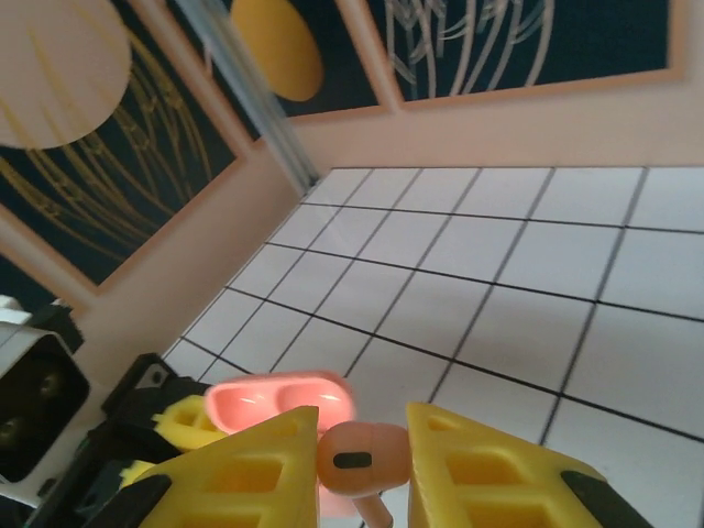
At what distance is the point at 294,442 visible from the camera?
7.3 centimetres

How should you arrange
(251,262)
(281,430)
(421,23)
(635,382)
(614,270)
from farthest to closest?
(251,262) > (421,23) > (614,270) > (635,382) > (281,430)

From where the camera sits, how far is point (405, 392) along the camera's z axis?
0.42 m

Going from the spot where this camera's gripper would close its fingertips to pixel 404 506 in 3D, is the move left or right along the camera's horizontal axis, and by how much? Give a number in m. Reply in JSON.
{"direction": "right", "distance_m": 0.040}

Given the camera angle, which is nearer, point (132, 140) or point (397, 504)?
point (397, 504)

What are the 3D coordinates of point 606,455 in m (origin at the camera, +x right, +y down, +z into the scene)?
(0.183, 0.134, 0.308)

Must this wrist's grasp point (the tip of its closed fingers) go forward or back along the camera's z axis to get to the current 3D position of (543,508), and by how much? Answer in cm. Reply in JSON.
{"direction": "back", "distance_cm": 3.7}

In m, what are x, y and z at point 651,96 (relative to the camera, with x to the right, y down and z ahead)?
(0.299, -0.172, 0.429)

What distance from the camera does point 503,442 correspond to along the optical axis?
71mm

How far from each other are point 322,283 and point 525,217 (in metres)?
0.27

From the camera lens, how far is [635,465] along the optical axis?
297 millimetres

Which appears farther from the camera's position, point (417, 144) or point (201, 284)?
point (201, 284)

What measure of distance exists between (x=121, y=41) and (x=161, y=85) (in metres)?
0.07

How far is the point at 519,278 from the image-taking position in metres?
0.45

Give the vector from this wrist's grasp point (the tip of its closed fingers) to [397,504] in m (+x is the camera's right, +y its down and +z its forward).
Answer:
(0.035, 0.155, 0.253)

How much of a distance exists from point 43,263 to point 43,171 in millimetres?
121

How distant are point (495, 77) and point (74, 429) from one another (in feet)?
1.71

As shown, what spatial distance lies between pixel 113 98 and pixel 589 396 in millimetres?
679

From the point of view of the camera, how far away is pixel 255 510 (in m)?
0.06

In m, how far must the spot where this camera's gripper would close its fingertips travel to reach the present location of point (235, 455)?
0.03

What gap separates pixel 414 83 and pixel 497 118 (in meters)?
0.12

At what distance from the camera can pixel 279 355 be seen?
1.723 ft

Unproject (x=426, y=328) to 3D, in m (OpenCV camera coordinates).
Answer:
(0.079, 0.063, 0.460)

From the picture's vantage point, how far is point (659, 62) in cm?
40.5

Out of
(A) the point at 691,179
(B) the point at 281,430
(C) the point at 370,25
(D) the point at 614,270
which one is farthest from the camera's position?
(C) the point at 370,25

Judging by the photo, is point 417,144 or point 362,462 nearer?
point 362,462

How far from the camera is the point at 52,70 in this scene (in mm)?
552
